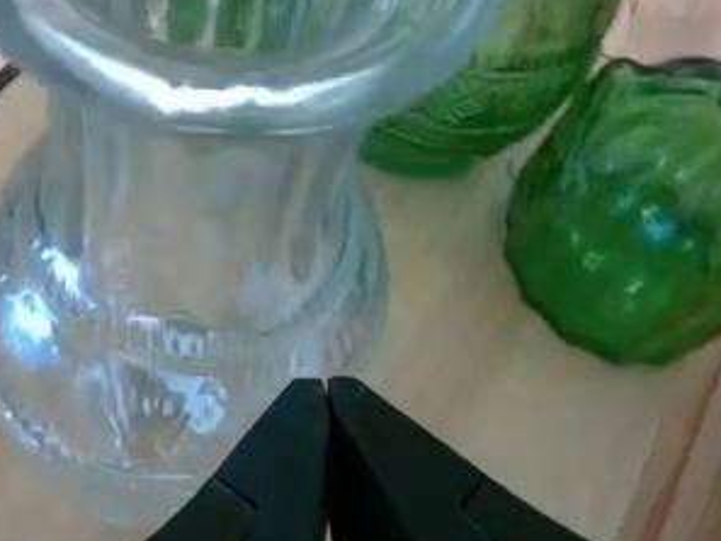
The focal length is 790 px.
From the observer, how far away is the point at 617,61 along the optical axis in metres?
0.189

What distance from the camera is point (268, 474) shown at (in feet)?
0.243

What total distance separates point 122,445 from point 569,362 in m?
0.112

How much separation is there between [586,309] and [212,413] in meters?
0.095

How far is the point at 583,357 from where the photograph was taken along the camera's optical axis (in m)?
0.208

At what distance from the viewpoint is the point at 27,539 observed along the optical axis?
0.155m

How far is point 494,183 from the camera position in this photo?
0.226 m

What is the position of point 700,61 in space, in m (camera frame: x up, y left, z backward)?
(0.044, -0.071, -0.176)

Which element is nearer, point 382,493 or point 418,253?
point 382,493

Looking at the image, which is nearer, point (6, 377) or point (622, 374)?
point (6, 377)

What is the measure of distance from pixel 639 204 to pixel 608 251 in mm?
14

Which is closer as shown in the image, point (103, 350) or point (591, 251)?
point (103, 350)

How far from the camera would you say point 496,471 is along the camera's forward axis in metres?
0.188

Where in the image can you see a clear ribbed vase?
(178, 175)

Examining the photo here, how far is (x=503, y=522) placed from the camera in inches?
2.67

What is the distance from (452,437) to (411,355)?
2.2 cm

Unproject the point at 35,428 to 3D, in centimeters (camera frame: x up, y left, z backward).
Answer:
(-3.4, 7.0, -16.1)

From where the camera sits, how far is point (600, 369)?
207 millimetres
